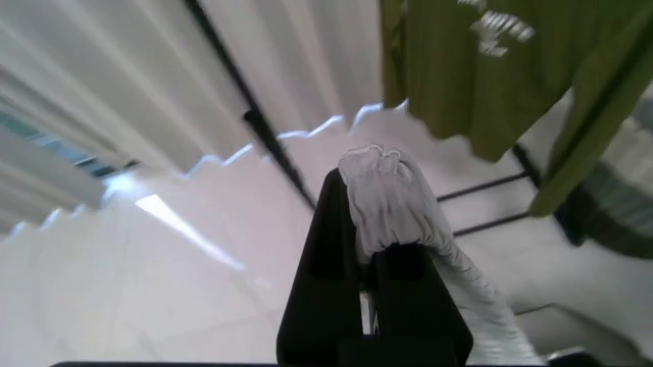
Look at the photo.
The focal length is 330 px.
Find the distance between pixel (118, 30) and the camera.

Around 102 cm

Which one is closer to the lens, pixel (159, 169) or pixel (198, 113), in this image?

Pixel (198, 113)

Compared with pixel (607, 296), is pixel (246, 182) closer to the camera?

No

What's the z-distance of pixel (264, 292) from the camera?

Around 122 cm

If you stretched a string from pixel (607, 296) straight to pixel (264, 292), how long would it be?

Around 107 cm

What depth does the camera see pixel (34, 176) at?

Around 142 cm

